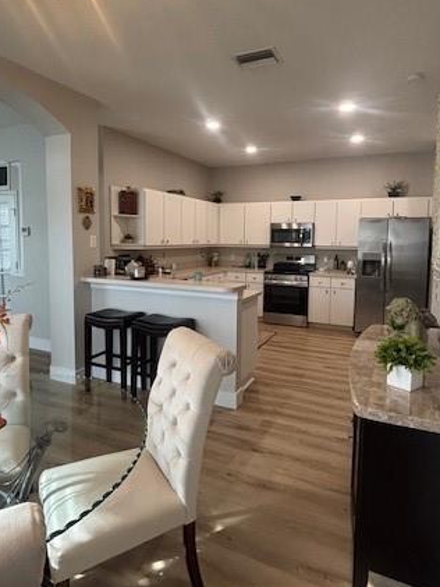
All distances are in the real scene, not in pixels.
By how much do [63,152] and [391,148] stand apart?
183 inches

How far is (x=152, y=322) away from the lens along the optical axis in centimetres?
332

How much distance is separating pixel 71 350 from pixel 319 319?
3.85 metres

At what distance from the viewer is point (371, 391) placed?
5.04 feet

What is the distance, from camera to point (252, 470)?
7.93 feet

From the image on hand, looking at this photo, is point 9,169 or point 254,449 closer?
point 254,449

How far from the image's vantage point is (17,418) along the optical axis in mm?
1943

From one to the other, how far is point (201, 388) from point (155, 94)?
3.06 meters

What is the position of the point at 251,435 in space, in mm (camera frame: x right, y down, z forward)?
(241, 1050, 2820)

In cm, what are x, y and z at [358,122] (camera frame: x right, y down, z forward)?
(165, -205, 416)

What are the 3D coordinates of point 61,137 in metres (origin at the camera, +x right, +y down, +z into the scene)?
(-1.51, -1.51, 3.45)

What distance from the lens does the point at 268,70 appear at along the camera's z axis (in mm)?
2908

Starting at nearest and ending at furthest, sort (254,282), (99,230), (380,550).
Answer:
1. (380,550)
2. (99,230)
3. (254,282)

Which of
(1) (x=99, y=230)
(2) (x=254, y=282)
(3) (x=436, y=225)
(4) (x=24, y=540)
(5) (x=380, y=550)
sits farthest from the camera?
(2) (x=254, y=282)

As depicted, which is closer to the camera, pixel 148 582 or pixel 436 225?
pixel 148 582

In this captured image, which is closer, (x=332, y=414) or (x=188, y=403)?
(x=188, y=403)

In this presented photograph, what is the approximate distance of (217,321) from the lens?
3.34m

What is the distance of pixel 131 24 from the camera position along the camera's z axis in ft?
7.51

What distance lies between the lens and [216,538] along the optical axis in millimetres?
1908

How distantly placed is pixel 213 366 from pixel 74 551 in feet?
2.46

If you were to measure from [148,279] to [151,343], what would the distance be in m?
0.67

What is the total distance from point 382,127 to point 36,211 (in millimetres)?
4534

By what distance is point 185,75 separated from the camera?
9.94 ft
